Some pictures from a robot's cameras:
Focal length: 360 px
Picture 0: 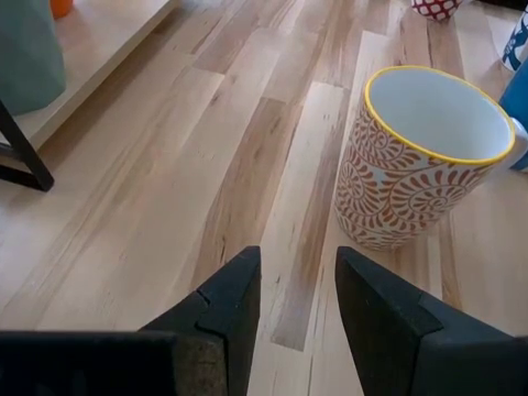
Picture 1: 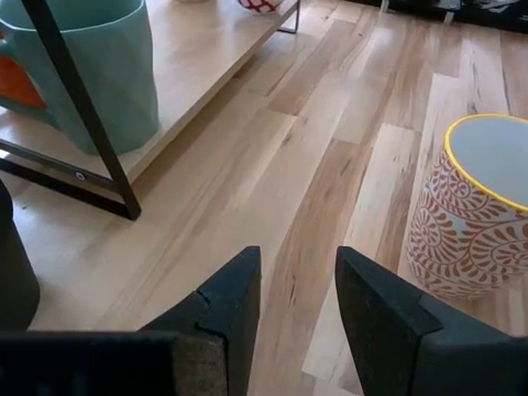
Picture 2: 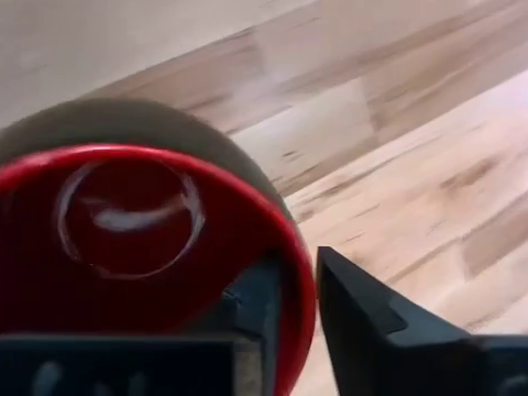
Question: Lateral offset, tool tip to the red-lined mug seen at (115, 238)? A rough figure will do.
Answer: left by 8 cm

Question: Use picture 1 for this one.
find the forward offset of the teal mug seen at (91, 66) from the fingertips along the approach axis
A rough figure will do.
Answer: 13 cm

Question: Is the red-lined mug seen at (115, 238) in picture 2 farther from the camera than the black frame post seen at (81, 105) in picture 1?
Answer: no

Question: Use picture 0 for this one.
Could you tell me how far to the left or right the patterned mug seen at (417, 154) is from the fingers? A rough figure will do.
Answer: right by 6 cm

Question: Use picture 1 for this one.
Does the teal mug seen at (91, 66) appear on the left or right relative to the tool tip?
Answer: left

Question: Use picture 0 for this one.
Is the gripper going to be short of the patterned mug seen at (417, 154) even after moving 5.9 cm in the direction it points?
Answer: yes

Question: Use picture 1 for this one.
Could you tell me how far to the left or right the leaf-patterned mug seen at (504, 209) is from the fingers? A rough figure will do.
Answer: right by 10 cm

